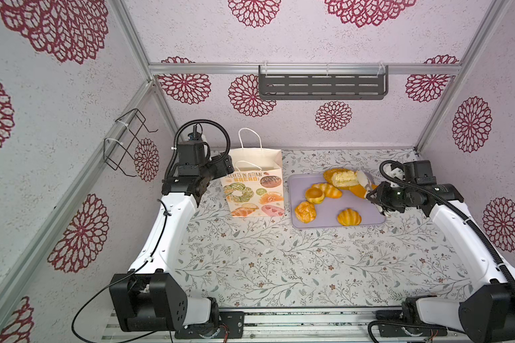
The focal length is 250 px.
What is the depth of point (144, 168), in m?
0.957
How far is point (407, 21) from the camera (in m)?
0.839
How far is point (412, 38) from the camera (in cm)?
88.2
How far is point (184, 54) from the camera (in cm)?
91.5
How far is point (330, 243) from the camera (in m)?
0.927
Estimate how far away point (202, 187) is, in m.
0.592
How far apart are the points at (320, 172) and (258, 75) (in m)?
0.497
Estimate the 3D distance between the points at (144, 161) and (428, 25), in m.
1.142
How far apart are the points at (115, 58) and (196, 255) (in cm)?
70.6
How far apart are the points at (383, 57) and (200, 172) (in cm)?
78.2
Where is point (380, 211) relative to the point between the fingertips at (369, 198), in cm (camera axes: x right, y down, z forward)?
0.7, 3.2, -8.0
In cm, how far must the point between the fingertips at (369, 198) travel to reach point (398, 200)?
13.9
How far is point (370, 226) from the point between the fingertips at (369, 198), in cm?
20.1
